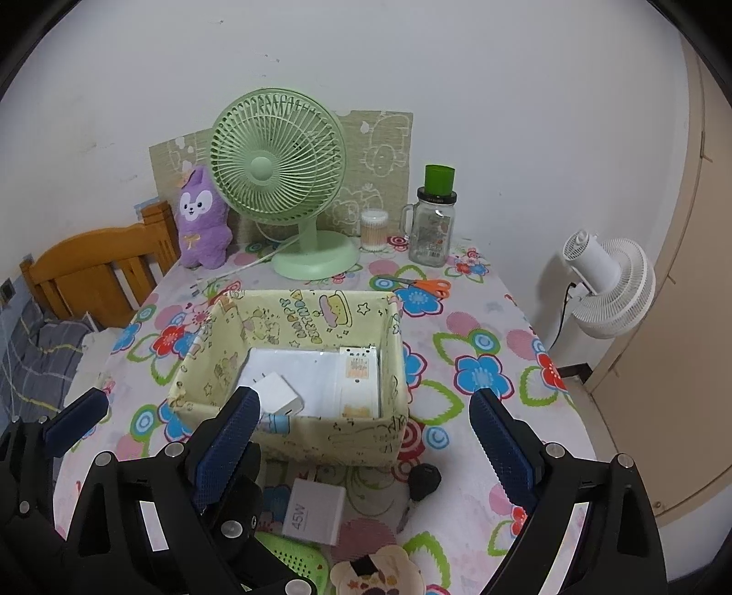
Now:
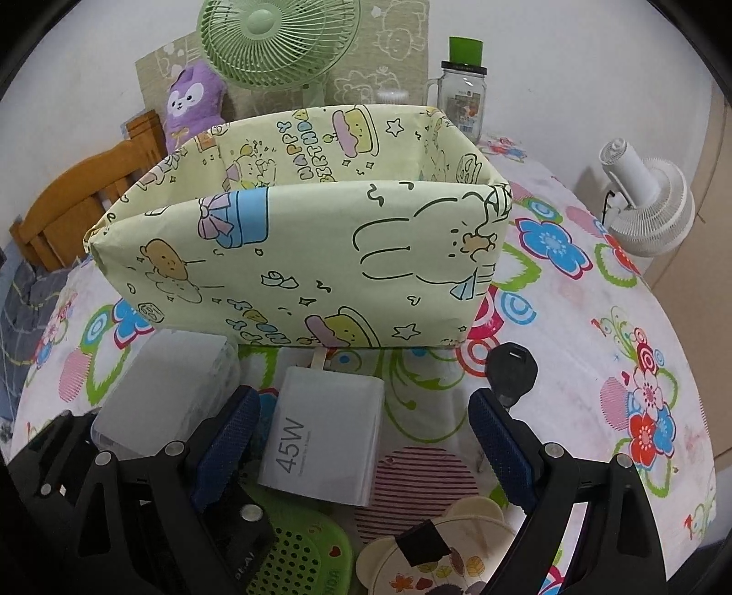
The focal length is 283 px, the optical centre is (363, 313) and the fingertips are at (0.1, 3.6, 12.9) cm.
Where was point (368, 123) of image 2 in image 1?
[345, 306]
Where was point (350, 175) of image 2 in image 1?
[331, 338]
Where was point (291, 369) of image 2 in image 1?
[297, 480]
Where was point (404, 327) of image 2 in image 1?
[357, 461]
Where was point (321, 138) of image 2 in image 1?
[312, 313]
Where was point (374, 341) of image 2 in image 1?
[342, 464]
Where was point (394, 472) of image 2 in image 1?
[351, 530]
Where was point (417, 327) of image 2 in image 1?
[364, 461]
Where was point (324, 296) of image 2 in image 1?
[315, 450]
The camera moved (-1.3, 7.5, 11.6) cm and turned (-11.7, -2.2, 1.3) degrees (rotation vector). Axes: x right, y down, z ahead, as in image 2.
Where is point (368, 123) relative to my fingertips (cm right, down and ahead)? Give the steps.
In image 1: (345, 306)
Lens distortion: too large to triangulate
Estimated depth ≈ 17.9 cm
Right of the camera ≈ 0.4 cm
Down from the camera ≈ -14.5 cm
From the fingertips = (right, down, depth) - fingertips = (0.4, -14.5, 17.9) - (0.1, 3.6, 12.9) = (0.3, -18.1, 5.0) cm
Between the fingers? no
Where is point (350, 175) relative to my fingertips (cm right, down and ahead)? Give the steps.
In image 1: (331, 338)
Lens distortion: too large to triangulate
Estimated depth ≈ 21.2 cm
Right of the camera ≈ -1.1 cm
Down from the camera ≈ -11.4 cm
From the fingertips = (right, down, depth) - fingertips = (-1.1, -11.4, 21.2) - (0.1, 3.6, 12.9) = (-1.2, -15.0, 8.3) cm
Between the fingers? no
